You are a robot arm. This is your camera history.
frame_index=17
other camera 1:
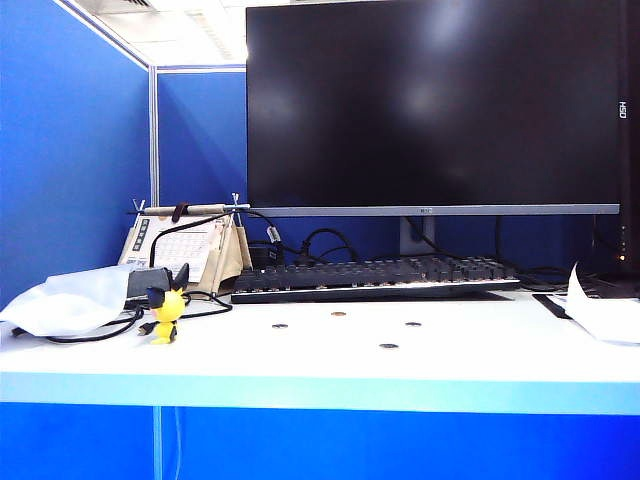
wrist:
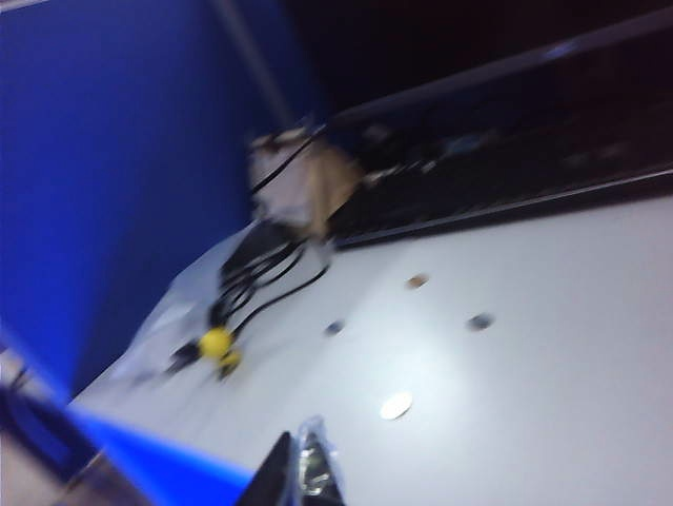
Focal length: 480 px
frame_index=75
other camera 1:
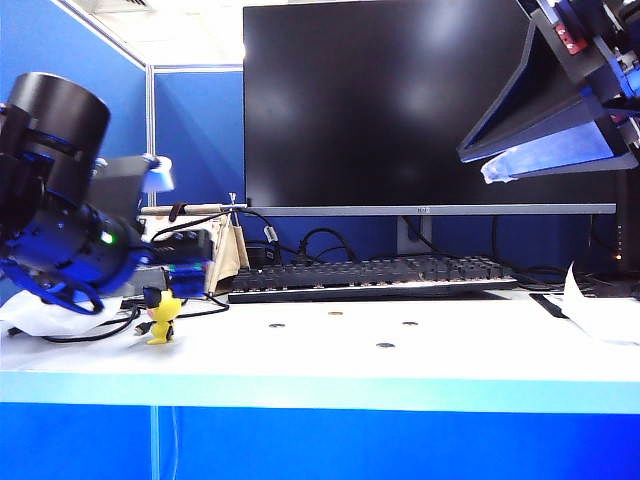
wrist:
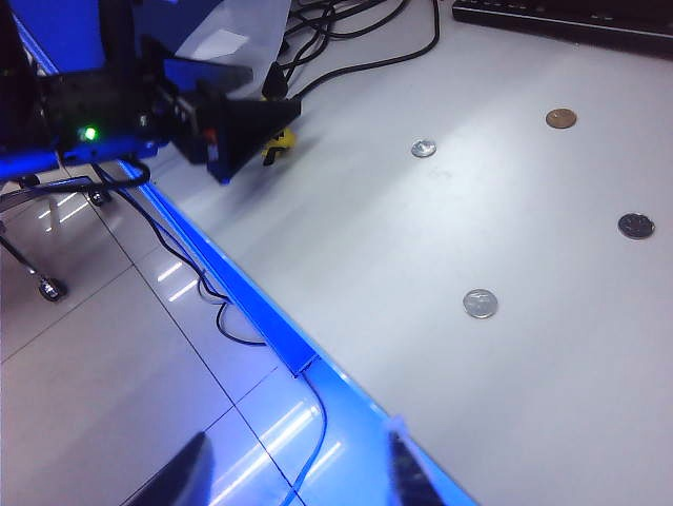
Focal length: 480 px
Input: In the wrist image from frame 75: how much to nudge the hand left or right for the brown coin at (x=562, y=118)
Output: right 16.1cm
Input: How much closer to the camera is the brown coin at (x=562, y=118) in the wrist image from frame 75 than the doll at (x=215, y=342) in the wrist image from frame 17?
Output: 13.5cm
